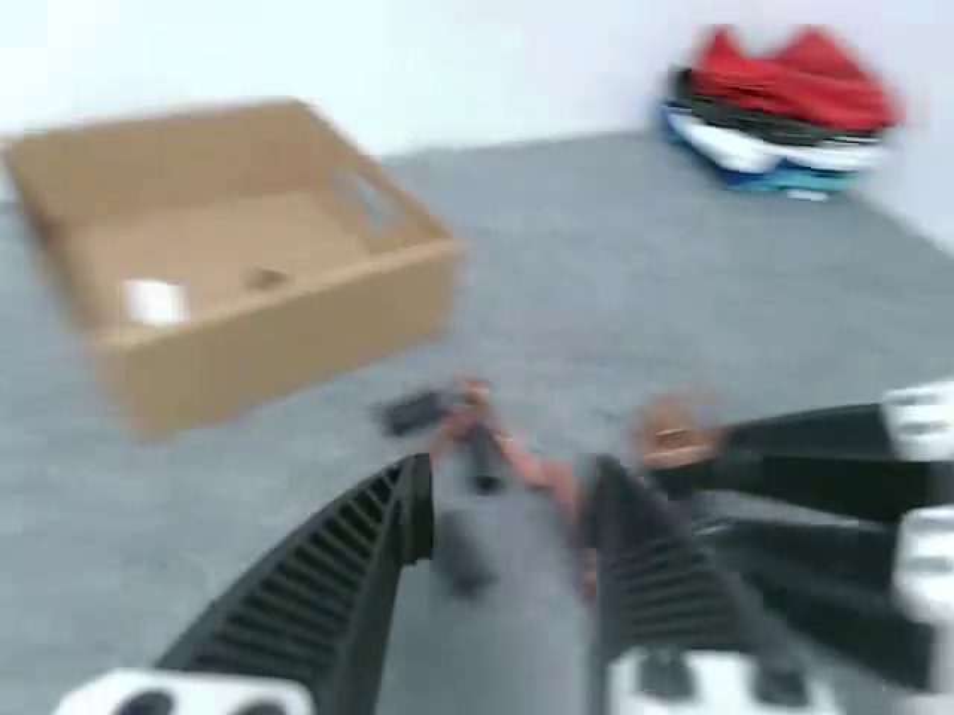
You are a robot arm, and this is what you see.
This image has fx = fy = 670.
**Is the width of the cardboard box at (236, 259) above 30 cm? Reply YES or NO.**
NO.

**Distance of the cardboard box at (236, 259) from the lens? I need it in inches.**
16.9 in.

